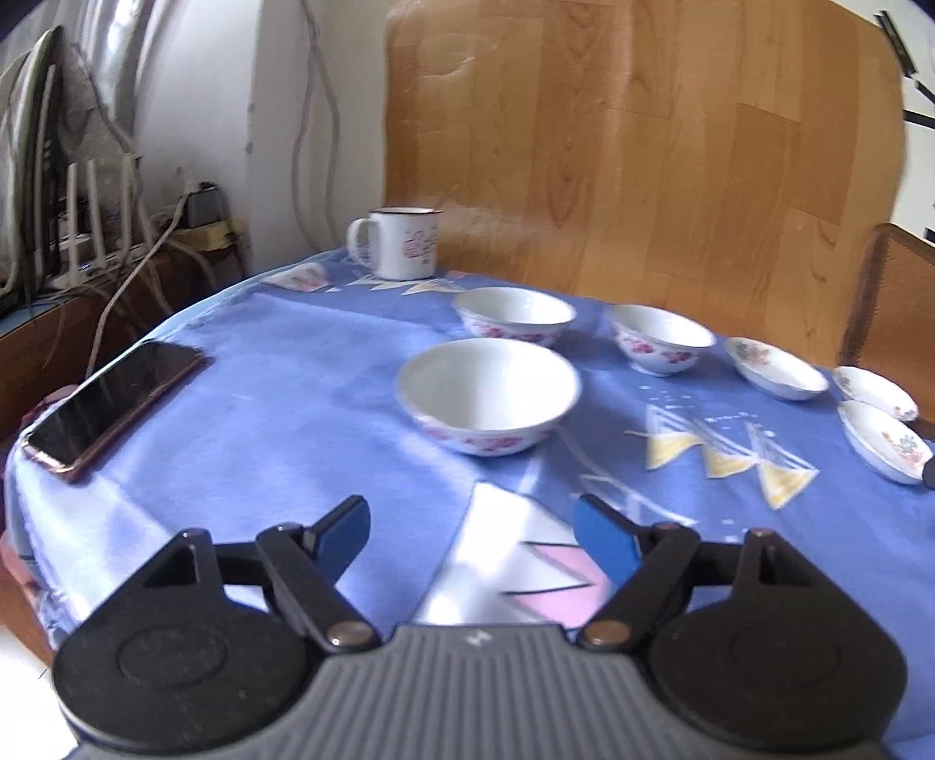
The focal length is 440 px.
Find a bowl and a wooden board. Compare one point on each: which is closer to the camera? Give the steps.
Bowl: at (485, 397), depth ≈ 26.2 cm
Wooden board: at (706, 159), depth ≈ 45.0 cm
Depths: 26.2 < 45.0
Closer: bowl
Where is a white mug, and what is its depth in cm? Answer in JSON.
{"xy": [404, 235], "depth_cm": 49.5}
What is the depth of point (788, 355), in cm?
38.5
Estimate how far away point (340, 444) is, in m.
0.234
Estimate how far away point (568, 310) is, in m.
0.346
